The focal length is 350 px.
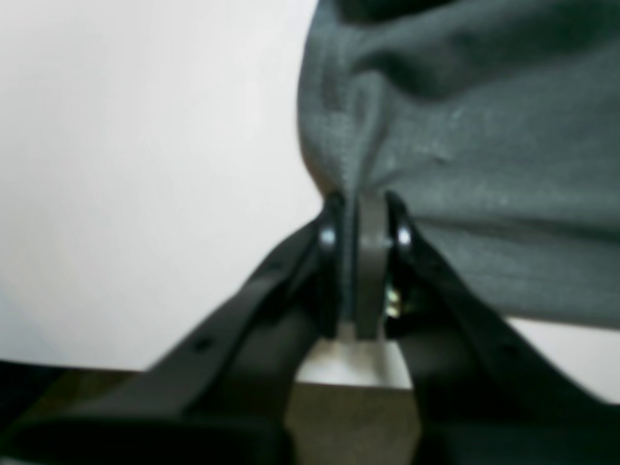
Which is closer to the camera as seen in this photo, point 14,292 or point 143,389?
point 143,389

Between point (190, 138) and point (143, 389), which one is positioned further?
point (190, 138)

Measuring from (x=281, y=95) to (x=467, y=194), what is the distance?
0.068 meters

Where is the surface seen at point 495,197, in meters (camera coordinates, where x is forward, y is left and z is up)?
(0.111, -0.063, 0.012)

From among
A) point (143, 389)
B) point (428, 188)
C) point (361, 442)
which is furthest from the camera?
point (361, 442)

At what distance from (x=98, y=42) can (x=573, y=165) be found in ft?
0.522

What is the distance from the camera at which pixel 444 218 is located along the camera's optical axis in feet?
0.372

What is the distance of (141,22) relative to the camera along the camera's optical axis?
0.114 m

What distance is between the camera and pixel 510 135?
11.3cm

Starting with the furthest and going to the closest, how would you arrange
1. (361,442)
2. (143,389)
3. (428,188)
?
(361,442) → (428,188) → (143,389)

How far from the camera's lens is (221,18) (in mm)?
110

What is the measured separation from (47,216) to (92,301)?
0.032 m

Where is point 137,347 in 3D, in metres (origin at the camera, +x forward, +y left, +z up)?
(0.135, 0.061, -0.041)

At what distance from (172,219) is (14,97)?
0.204ft

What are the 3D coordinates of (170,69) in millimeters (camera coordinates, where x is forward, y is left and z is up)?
(115, 42, 50)

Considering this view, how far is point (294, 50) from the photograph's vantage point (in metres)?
0.109

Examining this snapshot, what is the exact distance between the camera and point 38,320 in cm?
13.8

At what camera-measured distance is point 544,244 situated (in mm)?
113

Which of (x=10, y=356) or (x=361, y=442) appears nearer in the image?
(x=10, y=356)

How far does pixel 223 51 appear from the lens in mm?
112

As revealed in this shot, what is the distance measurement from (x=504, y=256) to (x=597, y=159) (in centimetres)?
4.7

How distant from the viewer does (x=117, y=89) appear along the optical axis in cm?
11.8

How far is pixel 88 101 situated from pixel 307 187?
7.4 centimetres
